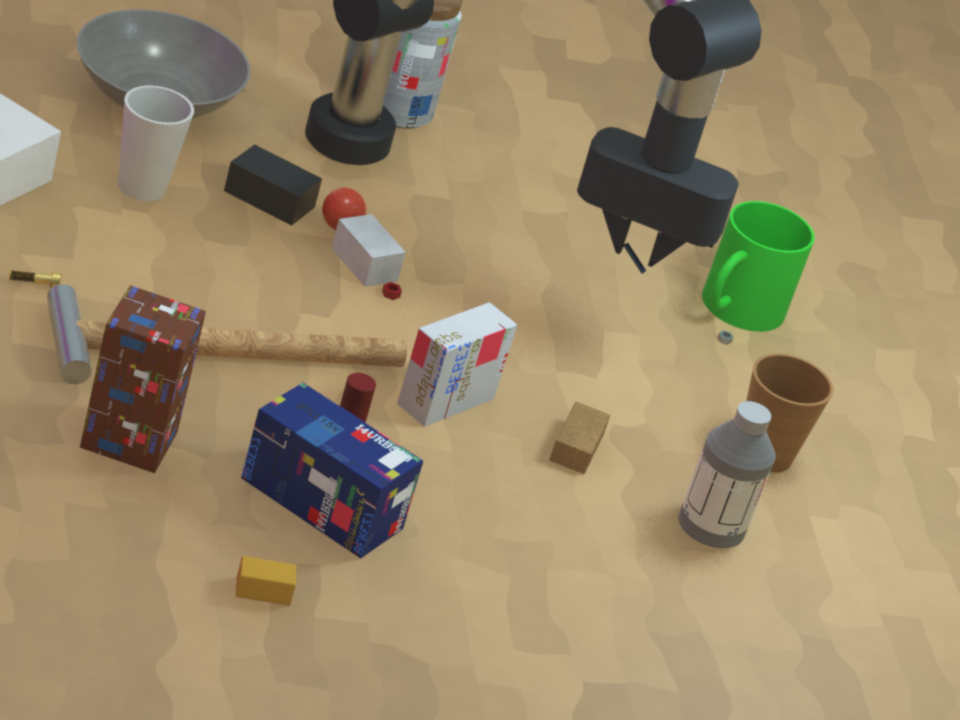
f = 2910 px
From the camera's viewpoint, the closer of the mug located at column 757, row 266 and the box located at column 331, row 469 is the box.
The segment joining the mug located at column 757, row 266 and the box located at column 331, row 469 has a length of two feet.
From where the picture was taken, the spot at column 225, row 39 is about ten feet away.
